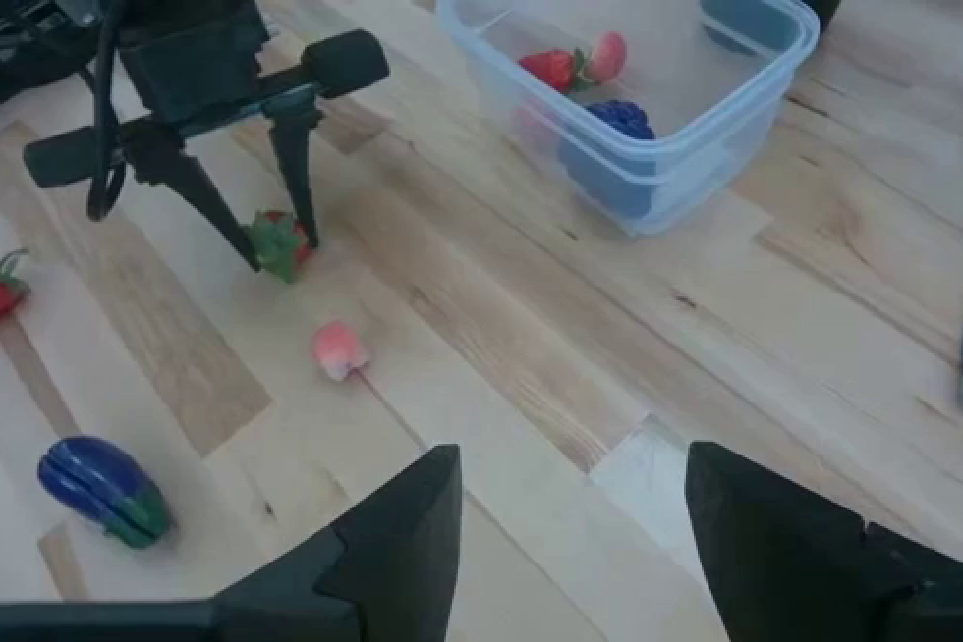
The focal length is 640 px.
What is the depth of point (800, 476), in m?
0.280
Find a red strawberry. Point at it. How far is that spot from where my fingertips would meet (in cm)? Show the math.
Where the fingertips would meet: at (576, 465), depth: about 10.9 cm
Red strawberry: at (606, 61), depth: about 39.1 cm
Forward = object depth - fingertip depth = 39.1 - 10.9 = 28.2 cm
Right of the fingertips: about 4.6 cm
Down from the fingertips: about -20.0 cm
Distance = sqrt(forward^2 + right^2 + down^2) = sqrt(28.2^2 + 4.6^2 + (-20.0)^2) = 34.9 cm
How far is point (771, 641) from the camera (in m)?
0.078
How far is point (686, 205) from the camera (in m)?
0.345
